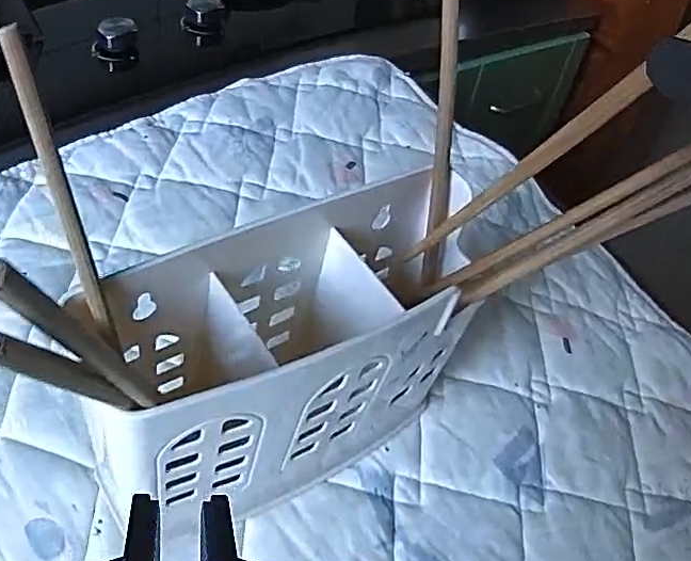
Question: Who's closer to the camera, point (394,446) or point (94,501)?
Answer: That's point (94,501).

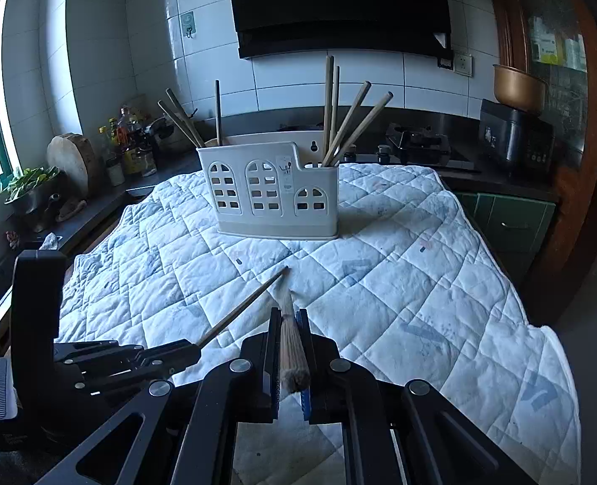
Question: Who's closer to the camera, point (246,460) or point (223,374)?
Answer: That's point (223,374).

